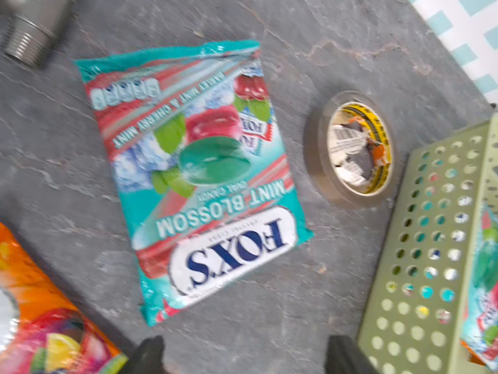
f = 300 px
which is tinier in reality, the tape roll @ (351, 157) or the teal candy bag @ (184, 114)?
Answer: the tape roll
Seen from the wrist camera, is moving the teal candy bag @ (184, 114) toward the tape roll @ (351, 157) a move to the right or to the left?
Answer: right
